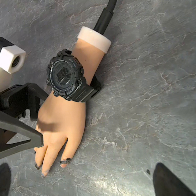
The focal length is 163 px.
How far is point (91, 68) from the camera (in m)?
0.228
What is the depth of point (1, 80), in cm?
21.5
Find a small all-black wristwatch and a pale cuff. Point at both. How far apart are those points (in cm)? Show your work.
Small all-black wristwatch: at (65, 76), depth ≈ 20.6 cm
Pale cuff: at (94, 39), depth ≈ 22.2 cm
Difference across the image ≈ 6.1 cm
Depth difference = 22.2 − 20.6 = 1.6 cm
Straight-line distance = √(difference across the image² + depth difference²) = √(6.1² + 1.6²) = 6.3 cm
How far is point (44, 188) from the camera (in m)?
0.301
